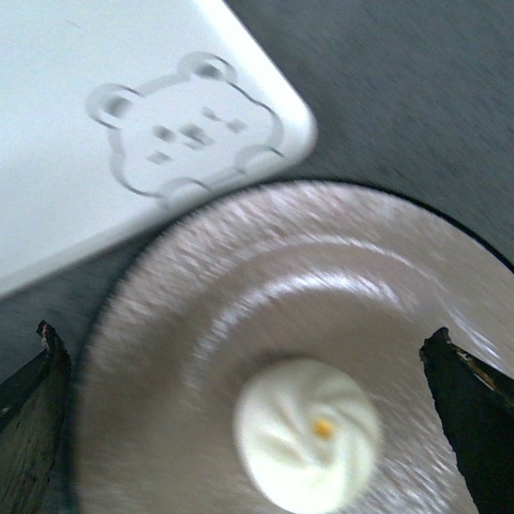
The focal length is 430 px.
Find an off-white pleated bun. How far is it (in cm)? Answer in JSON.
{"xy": [308, 434], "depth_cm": 17.8}
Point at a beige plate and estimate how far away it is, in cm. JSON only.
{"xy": [203, 312], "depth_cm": 19.5}
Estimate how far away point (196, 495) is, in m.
0.174
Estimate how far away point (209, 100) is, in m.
0.275
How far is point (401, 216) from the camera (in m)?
0.200
